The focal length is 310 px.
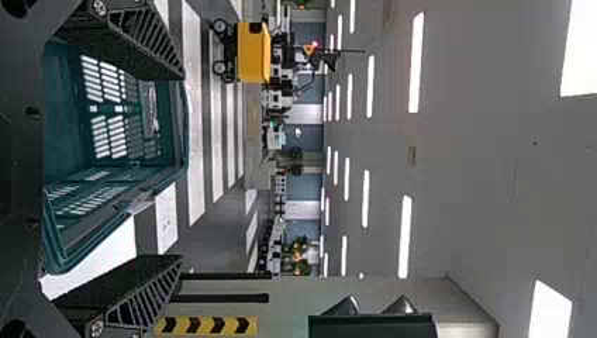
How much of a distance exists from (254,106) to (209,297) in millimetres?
5448

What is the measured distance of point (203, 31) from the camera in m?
3.53

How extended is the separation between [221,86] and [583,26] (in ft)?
12.79

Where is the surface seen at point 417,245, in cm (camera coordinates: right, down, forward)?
(152.7, 100.7, 391.6)

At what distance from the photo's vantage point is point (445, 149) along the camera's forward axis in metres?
3.25

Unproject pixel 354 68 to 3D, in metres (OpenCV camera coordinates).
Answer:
(1.459, -2.619, 8.031)

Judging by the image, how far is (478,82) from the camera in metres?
2.70

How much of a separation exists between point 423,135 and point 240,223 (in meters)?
3.87

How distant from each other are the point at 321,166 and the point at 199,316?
1081.0cm

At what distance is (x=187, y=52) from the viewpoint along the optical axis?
9.999ft

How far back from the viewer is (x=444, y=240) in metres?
3.25

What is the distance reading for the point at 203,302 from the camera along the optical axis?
2.32 m

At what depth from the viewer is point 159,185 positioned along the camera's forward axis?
1.260ft

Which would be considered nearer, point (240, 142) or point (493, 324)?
point (493, 324)

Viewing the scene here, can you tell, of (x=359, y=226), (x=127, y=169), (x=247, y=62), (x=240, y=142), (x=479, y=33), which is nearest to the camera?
(x=127, y=169)

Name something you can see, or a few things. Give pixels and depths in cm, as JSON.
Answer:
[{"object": "crate", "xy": [116, 180], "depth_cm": 40.1}]

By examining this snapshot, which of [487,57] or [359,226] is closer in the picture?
[487,57]

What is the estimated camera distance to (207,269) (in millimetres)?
3832
